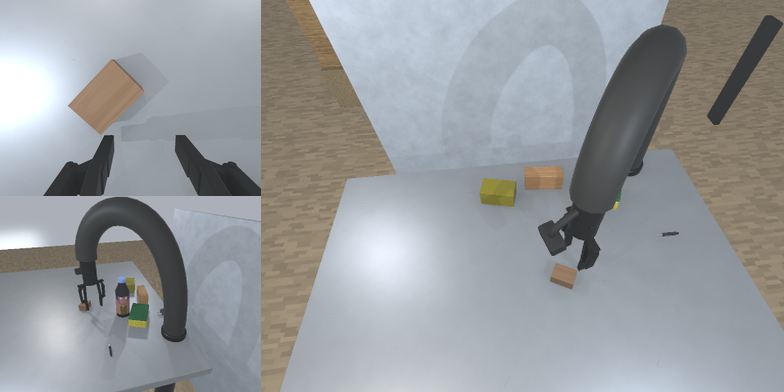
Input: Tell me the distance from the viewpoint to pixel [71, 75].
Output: 5.9 inches
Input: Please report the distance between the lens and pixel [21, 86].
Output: 6.0 inches
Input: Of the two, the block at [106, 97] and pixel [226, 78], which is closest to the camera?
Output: the block at [106, 97]
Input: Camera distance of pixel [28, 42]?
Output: 5.7 inches
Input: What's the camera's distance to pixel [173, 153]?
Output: 6.6 inches
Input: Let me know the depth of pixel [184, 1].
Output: 5.5 inches
